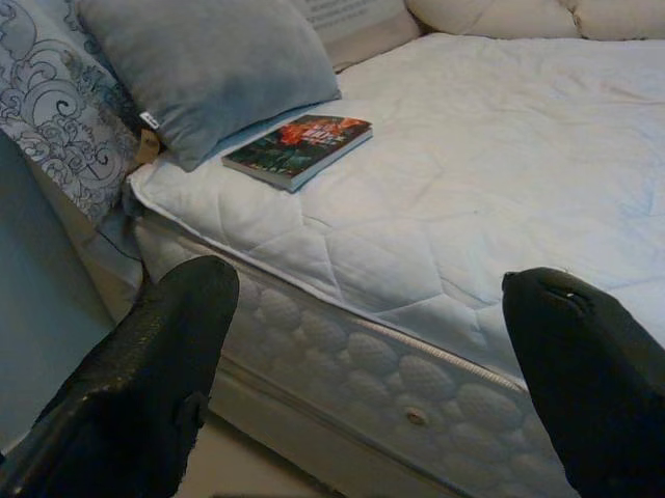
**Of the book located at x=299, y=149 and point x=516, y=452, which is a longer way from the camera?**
the book located at x=299, y=149

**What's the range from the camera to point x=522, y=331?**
9.0 centimetres

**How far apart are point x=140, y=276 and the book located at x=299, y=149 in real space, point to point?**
37.1 centimetres

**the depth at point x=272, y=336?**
59.0 centimetres

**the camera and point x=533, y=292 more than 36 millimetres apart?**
yes

